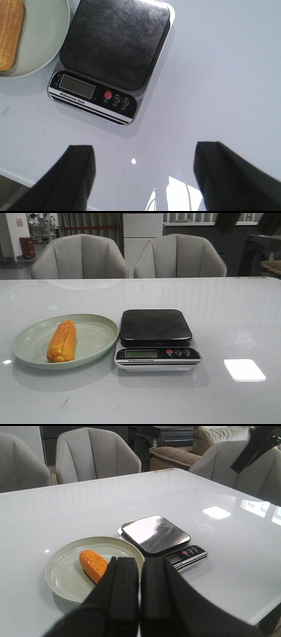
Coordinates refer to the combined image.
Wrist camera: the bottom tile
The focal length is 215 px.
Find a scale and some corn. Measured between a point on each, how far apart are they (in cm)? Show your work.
Scale: at (154, 534), depth ≈ 53.6 cm
Corn: at (93, 563), depth ≈ 41.9 cm
Offset in the image plane ≈ 13.6 cm
Depth offset = 53.6 − 41.9 = 11.7 cm
Straight-line distance = √(offset in the image plane² + depth offset²) = √(13.6² + 11.7²) = 17.9 cm
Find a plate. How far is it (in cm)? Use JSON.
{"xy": [66, 577], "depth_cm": 43.0}
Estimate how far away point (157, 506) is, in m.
0.769
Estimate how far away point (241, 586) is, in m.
0.452
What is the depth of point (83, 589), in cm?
40.9
